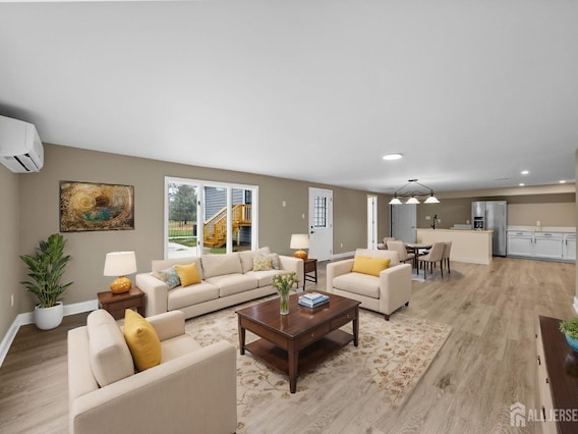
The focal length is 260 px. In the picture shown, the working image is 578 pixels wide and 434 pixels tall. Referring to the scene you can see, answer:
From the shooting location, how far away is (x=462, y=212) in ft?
31.4

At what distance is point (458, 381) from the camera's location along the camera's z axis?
2.18 metres

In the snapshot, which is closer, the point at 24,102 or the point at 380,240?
the point at 24,102

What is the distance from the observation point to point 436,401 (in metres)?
1.95

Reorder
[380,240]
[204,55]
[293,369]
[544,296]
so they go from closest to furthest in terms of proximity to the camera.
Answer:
[204,55] < [293,369] < [544,296] < [380,240]

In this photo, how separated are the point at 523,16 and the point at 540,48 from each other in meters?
0.40

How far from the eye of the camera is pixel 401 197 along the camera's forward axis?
10342 millimetres

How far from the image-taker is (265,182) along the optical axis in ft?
20.1

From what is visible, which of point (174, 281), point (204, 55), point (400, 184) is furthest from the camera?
point (400, 184)

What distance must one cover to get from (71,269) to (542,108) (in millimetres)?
5753

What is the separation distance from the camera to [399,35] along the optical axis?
4.65 ft

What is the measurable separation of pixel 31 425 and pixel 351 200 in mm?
8060

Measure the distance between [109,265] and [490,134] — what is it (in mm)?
4752

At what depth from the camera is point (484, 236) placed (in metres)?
7.22

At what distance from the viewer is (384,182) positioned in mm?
7178

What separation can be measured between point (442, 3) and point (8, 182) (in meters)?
4.16

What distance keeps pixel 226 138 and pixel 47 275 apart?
110 inches

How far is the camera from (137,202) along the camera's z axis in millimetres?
4270

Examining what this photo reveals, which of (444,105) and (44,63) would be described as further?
(444,105)

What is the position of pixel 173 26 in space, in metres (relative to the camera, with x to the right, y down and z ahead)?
(-0.60, -0.99, 1.37)

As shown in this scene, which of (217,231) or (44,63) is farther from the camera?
(217,231)

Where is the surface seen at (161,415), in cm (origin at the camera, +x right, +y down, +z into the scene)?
(-64, 100, 132)

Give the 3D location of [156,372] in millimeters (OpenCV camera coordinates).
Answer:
(-688, 806, 1365)
